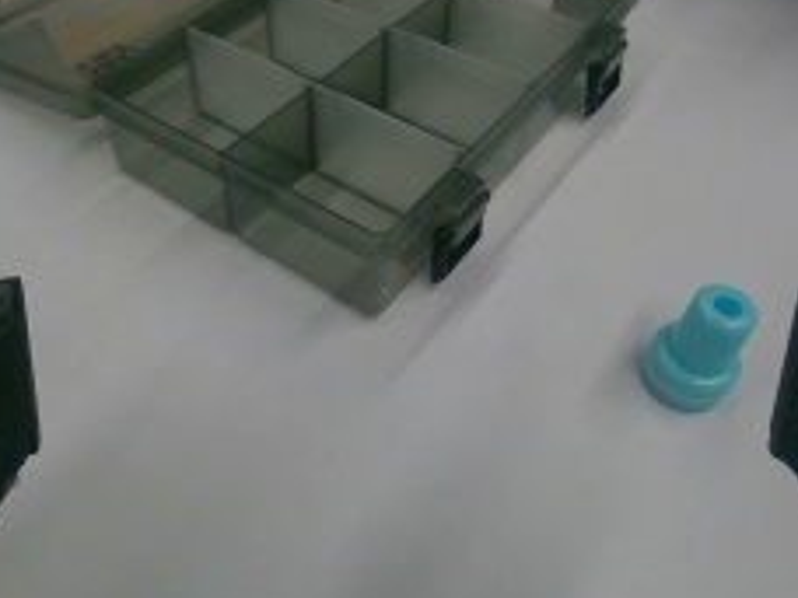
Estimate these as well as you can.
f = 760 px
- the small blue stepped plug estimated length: 4.0cm
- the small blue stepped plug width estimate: 2.5cm
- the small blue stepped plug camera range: 21.6cm
